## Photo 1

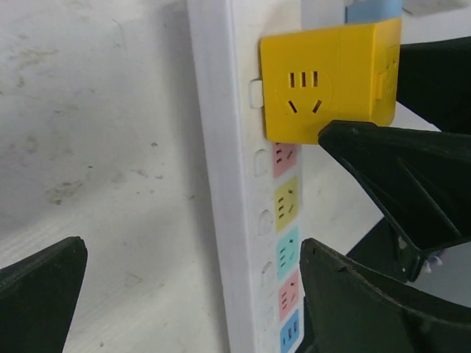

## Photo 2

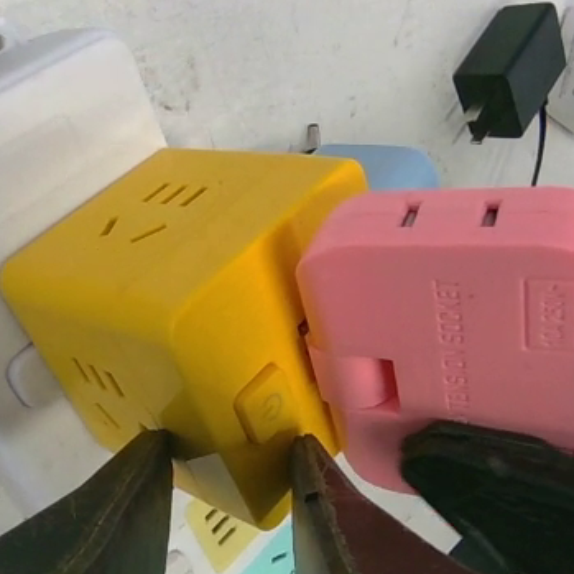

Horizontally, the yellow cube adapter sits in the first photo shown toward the right.
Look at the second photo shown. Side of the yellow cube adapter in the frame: left.
